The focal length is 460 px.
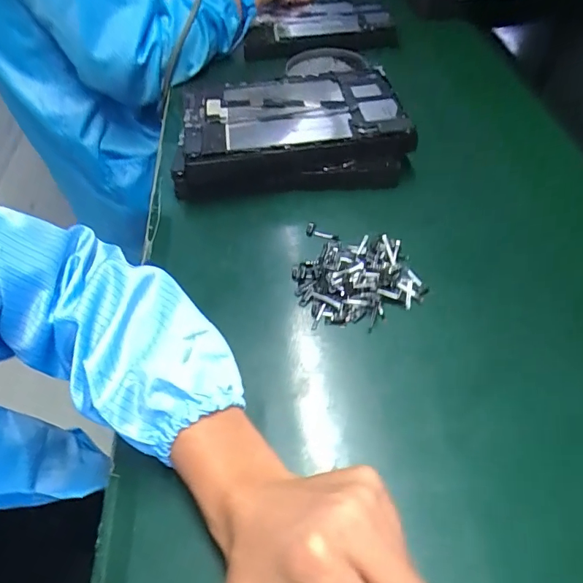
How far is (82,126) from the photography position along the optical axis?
2.334 ft

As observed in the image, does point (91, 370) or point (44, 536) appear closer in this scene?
point (91, 370)

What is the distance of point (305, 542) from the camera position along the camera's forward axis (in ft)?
0.65

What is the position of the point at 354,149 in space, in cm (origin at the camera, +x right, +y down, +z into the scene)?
(6.5, -14.6, 47.1)

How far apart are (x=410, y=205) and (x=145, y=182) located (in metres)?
0.47

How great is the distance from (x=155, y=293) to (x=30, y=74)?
1.770 ft

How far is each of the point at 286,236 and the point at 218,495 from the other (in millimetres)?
263

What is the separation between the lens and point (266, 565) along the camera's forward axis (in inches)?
8.13

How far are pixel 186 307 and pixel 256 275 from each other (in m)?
0.11

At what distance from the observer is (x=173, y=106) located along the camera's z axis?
67.8 cm

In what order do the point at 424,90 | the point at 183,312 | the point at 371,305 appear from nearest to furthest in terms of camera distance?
the point at 183,312, the point at 371,305, the point at 424,90

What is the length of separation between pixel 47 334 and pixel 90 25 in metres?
0.48

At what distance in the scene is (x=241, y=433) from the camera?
0.29 metres

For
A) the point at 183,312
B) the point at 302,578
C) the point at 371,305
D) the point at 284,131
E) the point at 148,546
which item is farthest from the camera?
the point at 284,131

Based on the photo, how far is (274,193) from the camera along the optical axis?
48.9 cm

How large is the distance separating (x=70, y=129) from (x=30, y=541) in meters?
0.58

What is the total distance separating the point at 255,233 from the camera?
1.526 ft

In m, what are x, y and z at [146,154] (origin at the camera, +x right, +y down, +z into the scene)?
(-0.243, -0.229, 0.766)

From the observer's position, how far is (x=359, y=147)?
1.544ft

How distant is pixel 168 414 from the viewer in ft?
0.94

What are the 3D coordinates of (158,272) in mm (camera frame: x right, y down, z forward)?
(-106, -15, 365)

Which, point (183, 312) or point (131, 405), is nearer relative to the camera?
point (131, 405)

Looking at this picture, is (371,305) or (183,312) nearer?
(183,312)
